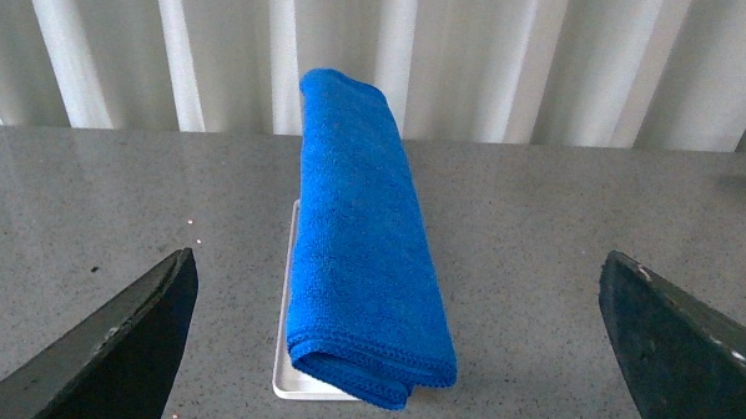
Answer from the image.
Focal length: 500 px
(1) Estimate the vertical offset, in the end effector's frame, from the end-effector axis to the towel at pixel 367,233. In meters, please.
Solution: down by 0.145
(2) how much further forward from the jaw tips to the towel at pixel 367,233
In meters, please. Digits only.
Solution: 0.199
